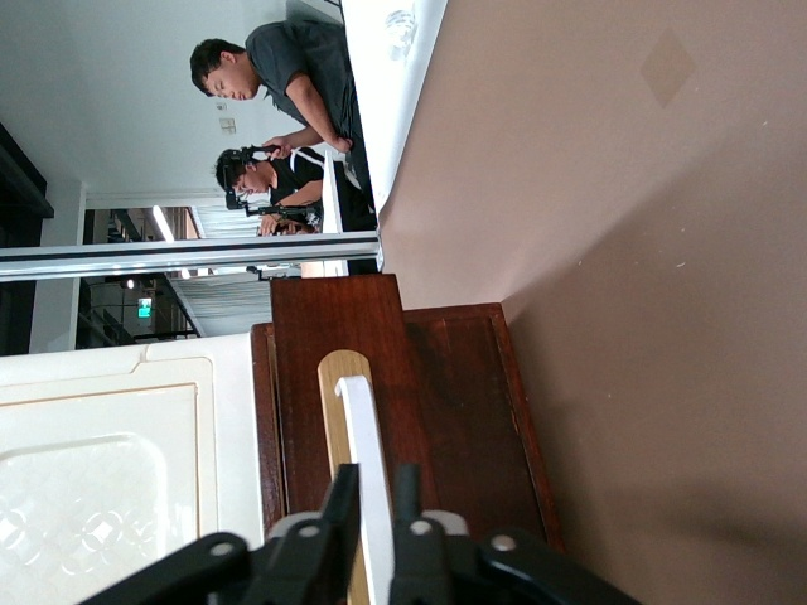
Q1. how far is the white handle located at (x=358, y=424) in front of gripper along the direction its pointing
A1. Estimated 74 mm.

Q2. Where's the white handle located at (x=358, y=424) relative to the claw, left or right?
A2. It's left for the white handle located at (x=358, y=424).

